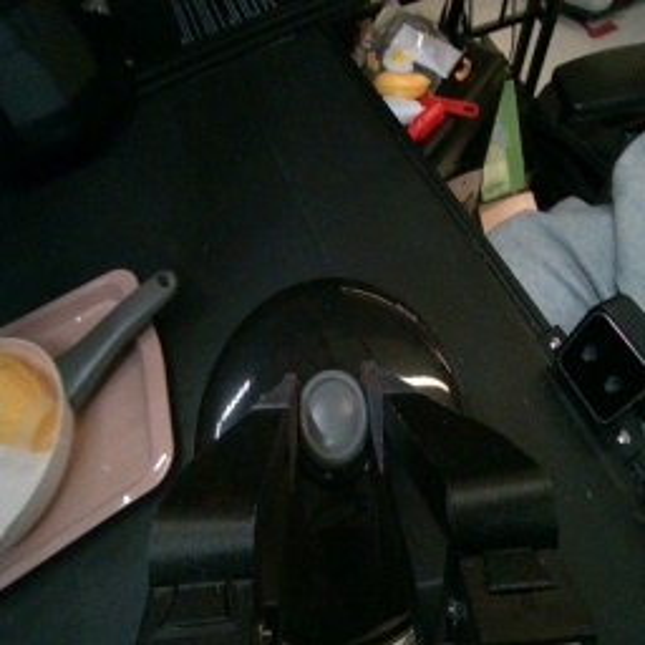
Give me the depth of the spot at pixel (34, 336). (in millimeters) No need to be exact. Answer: 325 mm.
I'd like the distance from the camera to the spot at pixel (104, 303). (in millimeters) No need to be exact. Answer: 337 mm.
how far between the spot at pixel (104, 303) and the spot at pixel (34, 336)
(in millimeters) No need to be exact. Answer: 58 mm.
